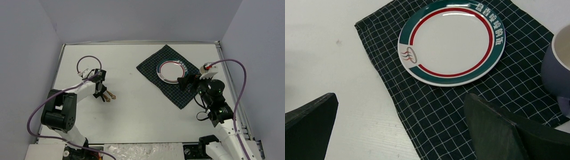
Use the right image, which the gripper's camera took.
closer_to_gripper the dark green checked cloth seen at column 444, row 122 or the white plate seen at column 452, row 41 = the dark green checked cloth
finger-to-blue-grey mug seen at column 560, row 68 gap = 220 millimetres
